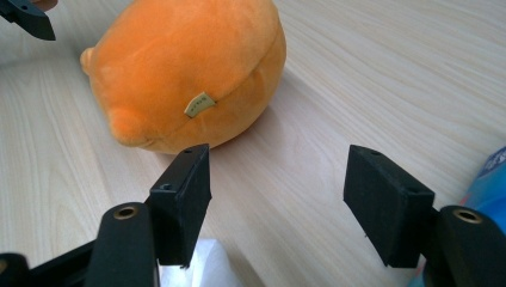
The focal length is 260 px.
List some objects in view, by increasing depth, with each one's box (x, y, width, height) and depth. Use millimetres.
1. blue plastic package: [408, 146, 98, 141]; 129 mm
2. orange plush toy: [81, 0, 205, 153]; 146 mm

